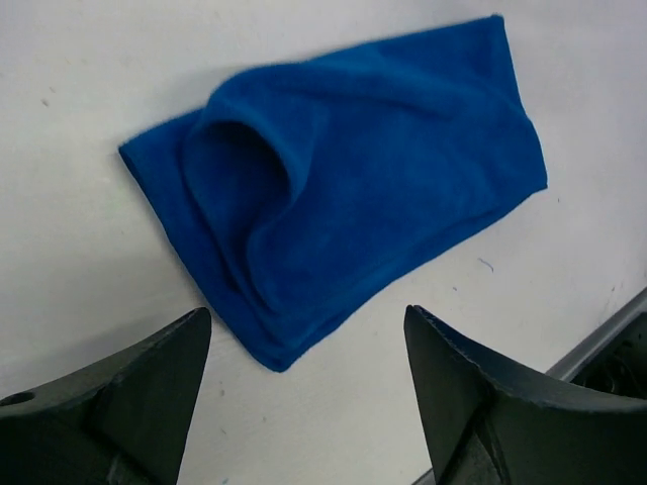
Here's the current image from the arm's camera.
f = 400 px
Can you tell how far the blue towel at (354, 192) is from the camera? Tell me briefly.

Maybe 232 mm.

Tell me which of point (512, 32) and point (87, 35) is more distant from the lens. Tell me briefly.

Point (512, 32) is further away.

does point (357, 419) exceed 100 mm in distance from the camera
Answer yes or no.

Yes

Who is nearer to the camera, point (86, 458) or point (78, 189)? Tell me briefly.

Point (86, 458) is closest.

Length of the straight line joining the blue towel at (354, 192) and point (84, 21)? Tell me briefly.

Around 152 mm, point to point.

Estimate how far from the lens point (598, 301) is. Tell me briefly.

It's about 461 mm away.

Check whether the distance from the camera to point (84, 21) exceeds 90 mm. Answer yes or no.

Yes

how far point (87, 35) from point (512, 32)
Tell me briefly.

Looks like 338 mm.

